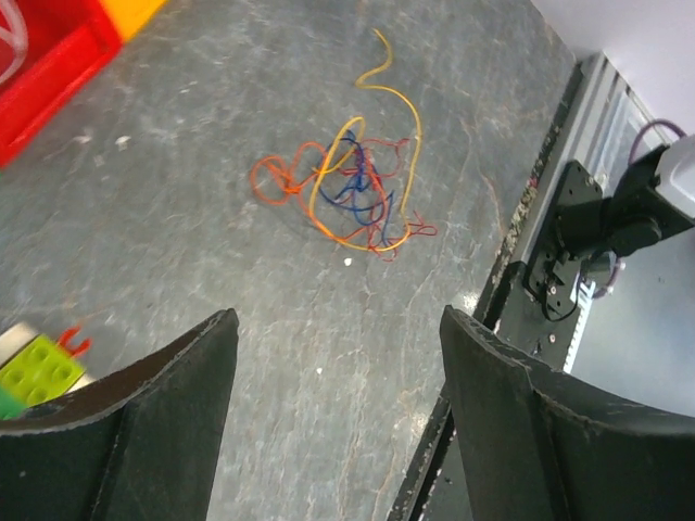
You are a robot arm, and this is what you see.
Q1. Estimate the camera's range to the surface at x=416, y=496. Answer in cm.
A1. 42.5 cm

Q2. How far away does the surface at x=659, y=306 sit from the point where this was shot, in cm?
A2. 66.5 cm

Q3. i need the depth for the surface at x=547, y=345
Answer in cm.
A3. 52.9 cm

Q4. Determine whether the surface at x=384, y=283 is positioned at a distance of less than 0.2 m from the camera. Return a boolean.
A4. false

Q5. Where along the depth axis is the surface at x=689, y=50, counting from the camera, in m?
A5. 0.633 m

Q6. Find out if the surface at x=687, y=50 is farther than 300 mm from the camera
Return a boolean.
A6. true

